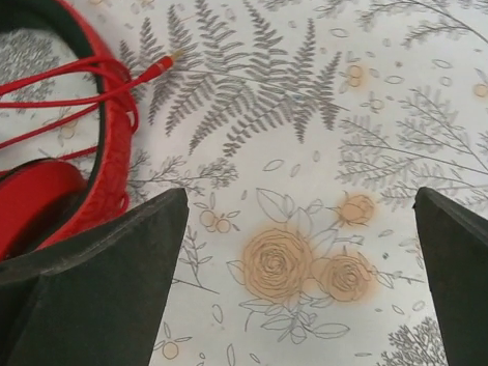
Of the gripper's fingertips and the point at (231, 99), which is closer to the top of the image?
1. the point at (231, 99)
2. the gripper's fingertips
1
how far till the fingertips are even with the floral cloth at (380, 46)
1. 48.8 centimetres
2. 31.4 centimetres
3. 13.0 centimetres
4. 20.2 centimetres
3
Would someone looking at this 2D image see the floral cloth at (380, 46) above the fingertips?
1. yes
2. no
1
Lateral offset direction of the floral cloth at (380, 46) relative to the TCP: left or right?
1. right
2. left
1
